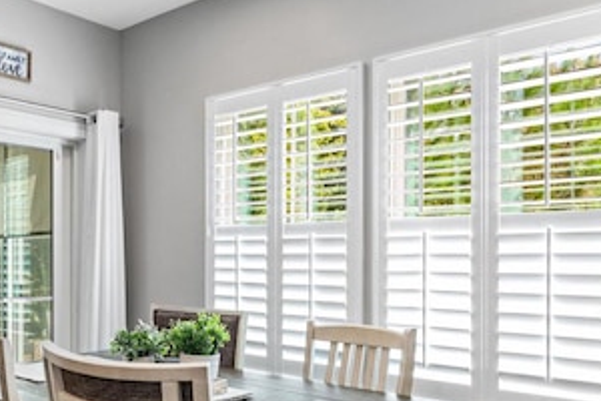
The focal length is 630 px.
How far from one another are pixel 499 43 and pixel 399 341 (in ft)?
4.14

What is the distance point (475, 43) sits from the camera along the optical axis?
2841 mm

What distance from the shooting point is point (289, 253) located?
3.27m

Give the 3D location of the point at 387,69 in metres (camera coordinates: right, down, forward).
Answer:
(0.36, -0.58, 3.05)

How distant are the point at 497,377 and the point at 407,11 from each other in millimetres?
1605

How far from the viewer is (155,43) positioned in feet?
12.9

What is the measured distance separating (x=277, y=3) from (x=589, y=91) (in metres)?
1.56

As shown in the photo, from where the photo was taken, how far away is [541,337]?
2602 mm

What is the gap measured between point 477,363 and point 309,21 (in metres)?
1.79

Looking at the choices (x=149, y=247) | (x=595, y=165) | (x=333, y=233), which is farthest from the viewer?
(x=149, y=247)

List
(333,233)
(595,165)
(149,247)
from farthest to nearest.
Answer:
1. (149,247)
2. (333,233)
3. (595,165)

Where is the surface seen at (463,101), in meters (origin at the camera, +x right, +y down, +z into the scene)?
(0.64, -0.40, 2.85)

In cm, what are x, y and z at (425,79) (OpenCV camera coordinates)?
(51, -51, 295)

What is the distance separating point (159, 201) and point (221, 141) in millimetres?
598

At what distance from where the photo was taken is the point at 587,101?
260 centimetres

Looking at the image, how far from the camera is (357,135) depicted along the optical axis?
10.1ft

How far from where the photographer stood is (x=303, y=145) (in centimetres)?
327

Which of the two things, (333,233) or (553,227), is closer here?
(553,227)

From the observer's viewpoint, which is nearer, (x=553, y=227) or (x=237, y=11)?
(x=553, y=227)

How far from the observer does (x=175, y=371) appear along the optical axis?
1.31 meters

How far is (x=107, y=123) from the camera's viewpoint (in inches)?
150

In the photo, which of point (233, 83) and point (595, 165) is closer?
point (595, 165)

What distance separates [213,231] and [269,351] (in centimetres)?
75
